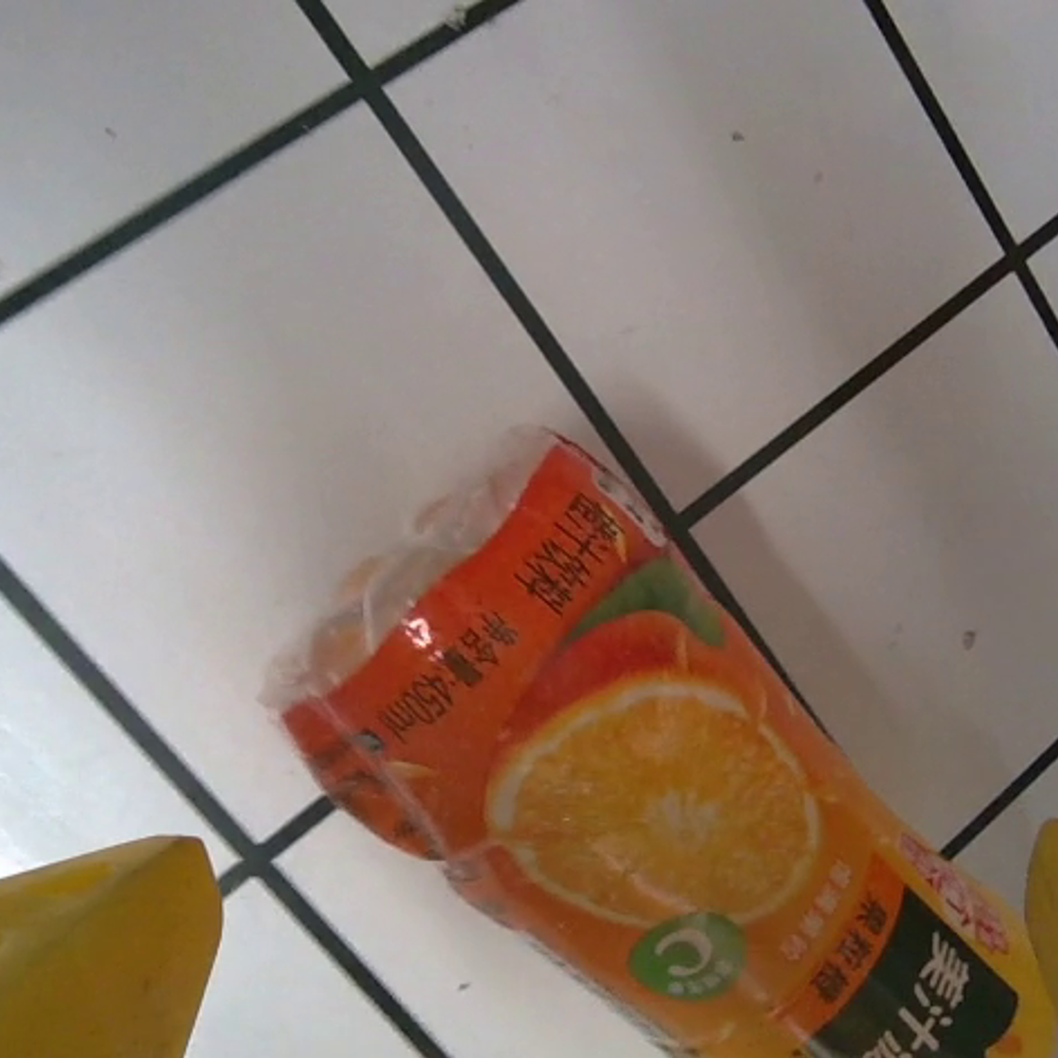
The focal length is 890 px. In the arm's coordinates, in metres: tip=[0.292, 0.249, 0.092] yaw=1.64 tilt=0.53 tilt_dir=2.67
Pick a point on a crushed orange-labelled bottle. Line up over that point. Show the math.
Crushed orange-labelled bottle: at (521, 693)
Going straight down, the gripper lands at: (569, 816)
Error right in the image: about -0.007 m
Error up in the image: about 0.017 m
Image right, in the arm's axes = (cos(yaw), sin(yaw)) = (cos(1.64), sin(1.64)) = (-0.069, 0.998)
Image up, in the arm's axes = (-sin(yaw), cos(yaw)) = (-0.998, -0.069)
Move = error right * image right + error up * image up = -0.007 * (-0.069, 0.998) + 0.017 * (-0.998, -0.069) = (-0.016, -0.008) m
New position = tip + move = (0.292, 0.249) + (-0.016, -0.008) = (0.276, 0.241) m
Distance to move = sqrt((-0.016)^2 + (-0.008)^2) = 0.018 m
Lined up before moving (within 0.02 m)? 0.018 < 0.02, so yes
